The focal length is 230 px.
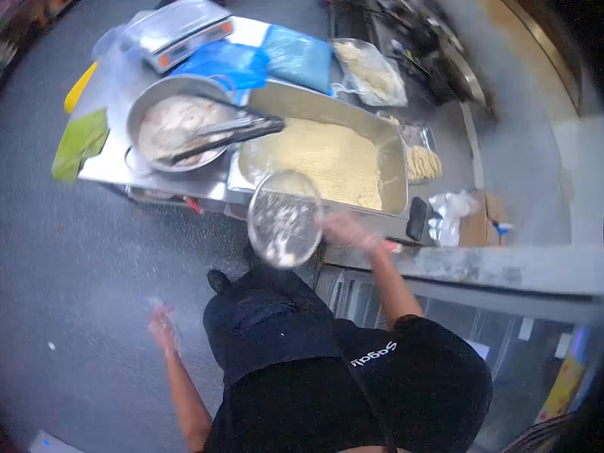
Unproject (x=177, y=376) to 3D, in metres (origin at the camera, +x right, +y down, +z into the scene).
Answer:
(-0.262, 0.333, 0.378)

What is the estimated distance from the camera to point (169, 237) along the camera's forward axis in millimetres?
1161

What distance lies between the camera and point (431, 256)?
2.400 ft

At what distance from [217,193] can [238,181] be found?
281 millimetres

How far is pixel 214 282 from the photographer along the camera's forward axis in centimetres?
123.0

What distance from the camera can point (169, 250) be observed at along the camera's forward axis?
1.144 m

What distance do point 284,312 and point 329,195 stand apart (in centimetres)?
36.4

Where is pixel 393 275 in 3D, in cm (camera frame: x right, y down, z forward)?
(18.0, 9.3, 41.9)

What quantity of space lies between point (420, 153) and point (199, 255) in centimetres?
121.0

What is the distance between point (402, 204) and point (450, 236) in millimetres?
305

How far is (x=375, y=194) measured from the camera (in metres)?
0.754

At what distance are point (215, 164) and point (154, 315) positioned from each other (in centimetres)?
44.5

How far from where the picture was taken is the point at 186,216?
1.197 m

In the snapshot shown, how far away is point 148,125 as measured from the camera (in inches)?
16.70

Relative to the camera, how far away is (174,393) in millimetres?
344

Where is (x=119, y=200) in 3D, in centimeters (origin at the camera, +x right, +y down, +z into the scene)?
(-102.8, -15.6, 102.0)

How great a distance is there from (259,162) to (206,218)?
2.500ft

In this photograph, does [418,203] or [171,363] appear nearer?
[171,363]

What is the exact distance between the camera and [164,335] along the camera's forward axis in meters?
0.435
